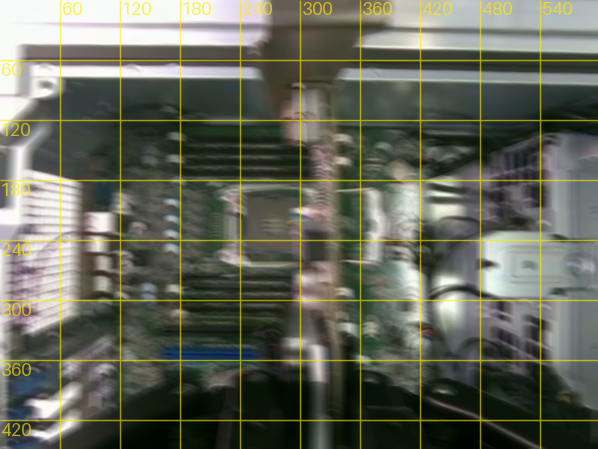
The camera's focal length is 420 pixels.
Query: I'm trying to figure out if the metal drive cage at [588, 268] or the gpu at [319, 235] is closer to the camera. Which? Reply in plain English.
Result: It looks like the gpu is nearer.
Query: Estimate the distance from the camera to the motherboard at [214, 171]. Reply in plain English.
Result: I'd estimate 38.4cm.
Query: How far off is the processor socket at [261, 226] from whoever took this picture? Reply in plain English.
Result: It's roughly 38.4cm from the lens.
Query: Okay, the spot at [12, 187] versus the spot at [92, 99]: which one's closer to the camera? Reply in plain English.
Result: The spot at [12, 187], I think.
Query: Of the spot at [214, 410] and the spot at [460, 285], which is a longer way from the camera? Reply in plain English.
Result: The spot at [460, 285] is more distant.
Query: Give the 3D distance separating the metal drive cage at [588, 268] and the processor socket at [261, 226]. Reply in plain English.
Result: roughly 25.8cm
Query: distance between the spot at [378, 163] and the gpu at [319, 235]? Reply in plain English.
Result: Straight line: 27.2cm.
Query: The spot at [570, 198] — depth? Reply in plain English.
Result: About 31.4cm.
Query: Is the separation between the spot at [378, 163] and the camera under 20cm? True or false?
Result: False
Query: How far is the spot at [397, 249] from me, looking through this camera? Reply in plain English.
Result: 38.6cm, roughly.
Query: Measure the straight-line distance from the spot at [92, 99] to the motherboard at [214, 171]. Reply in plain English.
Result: approx 12.2cm
